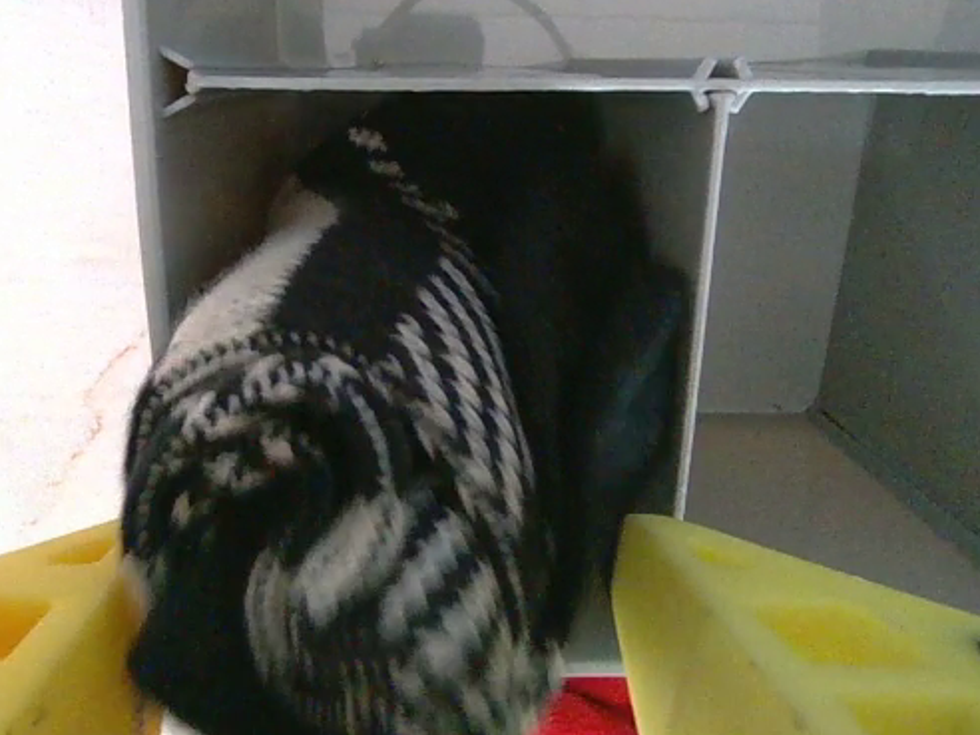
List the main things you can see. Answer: Patterned knit fabric, grey cubby shelf, yellow gripper fingers, red item
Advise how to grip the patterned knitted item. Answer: Grip the whole roll gently from both sides so it doesn't unroll or snag.
How far forward of the tool tip is the grey divided box at (136, 96), along the tool axis? Answer: 0.6 in
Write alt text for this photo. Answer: A rolled black and white knitted item sits between yellow gripper fingers at the opening of a grey cubby shelf.
need to line the fingers up with the grey divided box at (136, 96), which way, left or right? Answer: left
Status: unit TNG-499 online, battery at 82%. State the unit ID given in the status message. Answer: TNG-499
